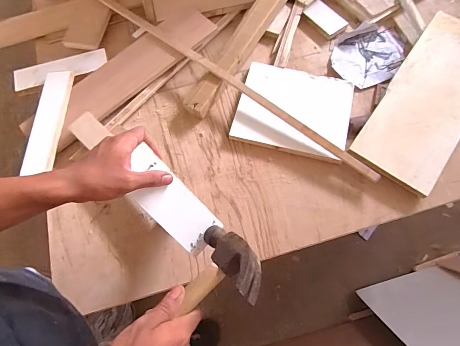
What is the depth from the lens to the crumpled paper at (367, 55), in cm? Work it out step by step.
Edge pixels: (330, 56), (405, 56)
True span across the view ≈ 17.6 cm
Span in the image = 405 − 330 = 75 px
Focal length ≈ 320 px
Depth = focal length × true span ÷ span in the image = 320 × 17.6 ÷ 75 = 75.1 cm
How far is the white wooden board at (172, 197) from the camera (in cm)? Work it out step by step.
Edge pixels: (130, 164), (206, 244)
True span across the view ≈ 15.2 cm
Span in the image = √((206 − 130)² + (244 − 164)²) = 110 px
Depth = focal length × true span ÷ span in the image = 320 × 15.2 ÷ 110 = 44.2 cm
